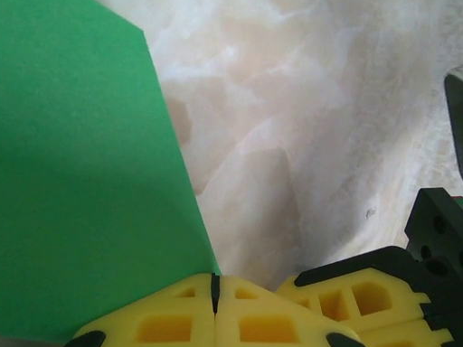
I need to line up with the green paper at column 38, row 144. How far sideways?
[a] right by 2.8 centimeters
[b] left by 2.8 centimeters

b

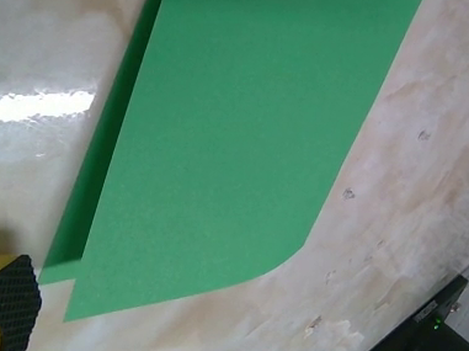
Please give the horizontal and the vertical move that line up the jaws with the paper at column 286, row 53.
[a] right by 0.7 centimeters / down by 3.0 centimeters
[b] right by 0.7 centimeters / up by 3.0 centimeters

b

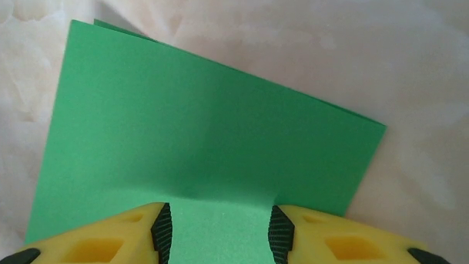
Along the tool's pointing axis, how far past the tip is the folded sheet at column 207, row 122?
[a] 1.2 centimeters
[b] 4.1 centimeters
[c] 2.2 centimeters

a

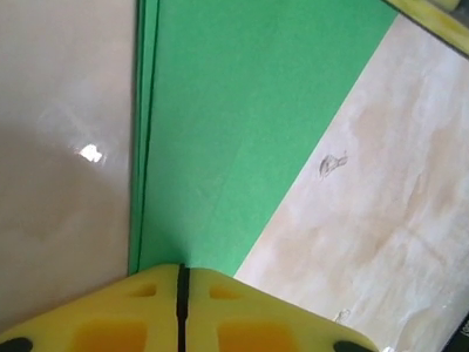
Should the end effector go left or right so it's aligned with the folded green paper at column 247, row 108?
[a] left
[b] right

b

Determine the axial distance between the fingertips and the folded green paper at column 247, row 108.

1.8 centimeters.

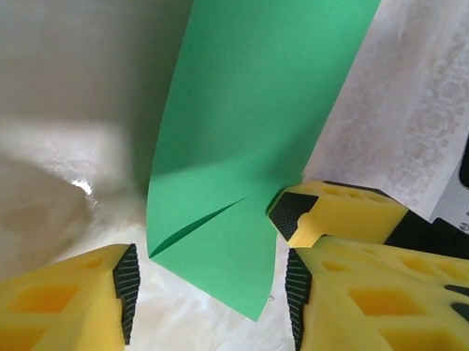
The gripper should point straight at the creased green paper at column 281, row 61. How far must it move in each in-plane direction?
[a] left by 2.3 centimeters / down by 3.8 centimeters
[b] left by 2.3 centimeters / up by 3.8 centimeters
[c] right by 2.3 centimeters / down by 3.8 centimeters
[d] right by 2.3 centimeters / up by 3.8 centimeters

d

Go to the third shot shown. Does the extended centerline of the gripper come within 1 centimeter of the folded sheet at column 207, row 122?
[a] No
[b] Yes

a

